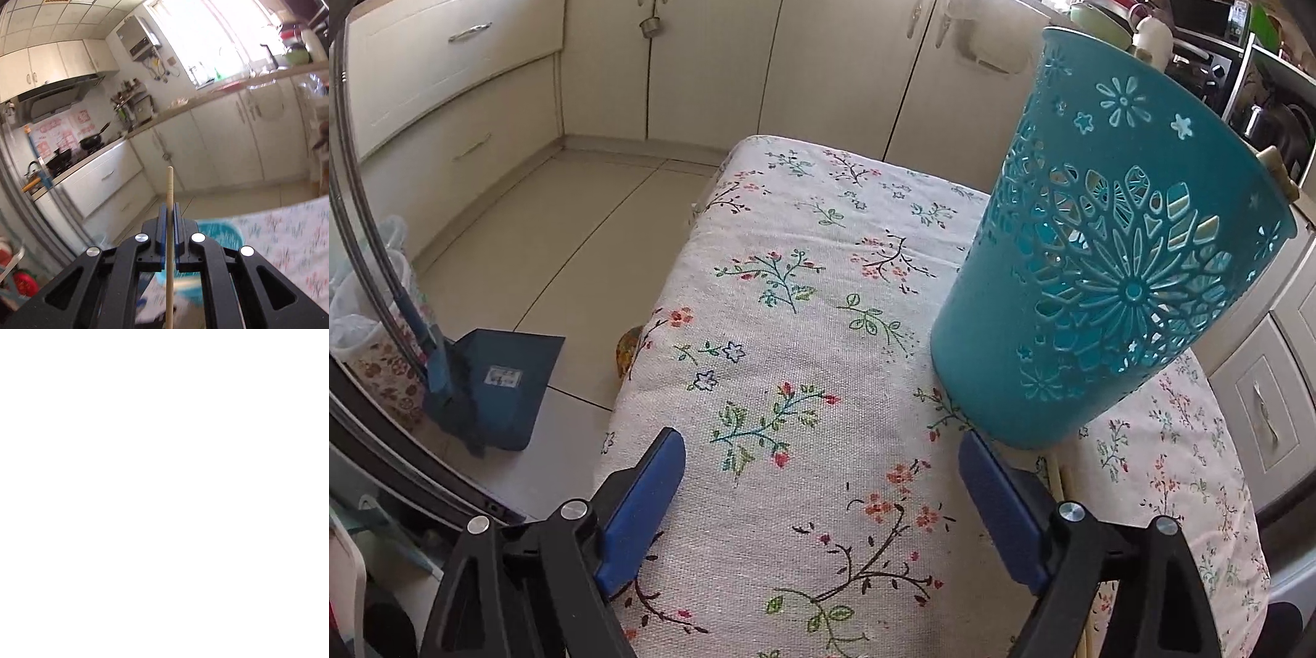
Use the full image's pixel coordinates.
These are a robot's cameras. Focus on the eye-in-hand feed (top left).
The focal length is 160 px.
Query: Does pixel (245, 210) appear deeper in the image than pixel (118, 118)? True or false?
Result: False
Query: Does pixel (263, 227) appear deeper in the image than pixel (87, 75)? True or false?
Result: False
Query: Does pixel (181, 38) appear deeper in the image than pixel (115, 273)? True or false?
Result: True
